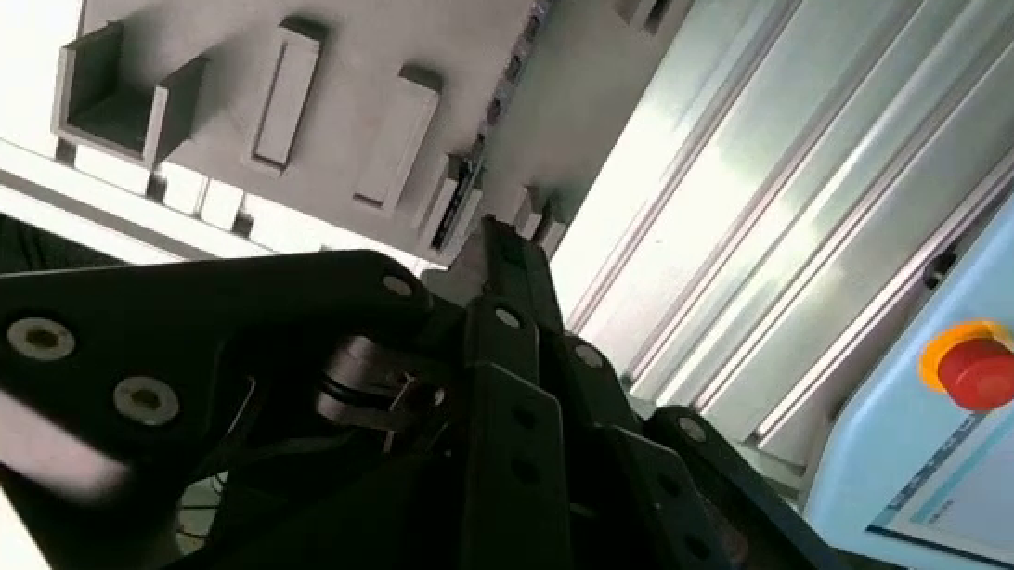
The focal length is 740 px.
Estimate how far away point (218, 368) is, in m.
0.083
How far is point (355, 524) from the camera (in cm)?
7.6
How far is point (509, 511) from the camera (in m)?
0.077
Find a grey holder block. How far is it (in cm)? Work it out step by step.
Location: (411, 106)
Opposite edges: (377, 132), (420, 148)
Size in pixels = √((420 − 377)² + (148 − 132)²) = 46 px
Real size ≈ 1.8 cm
Depth = focal length × real size ÷ size in pixels = 740 × 1.8 ÷ 46 = 29.0 cm
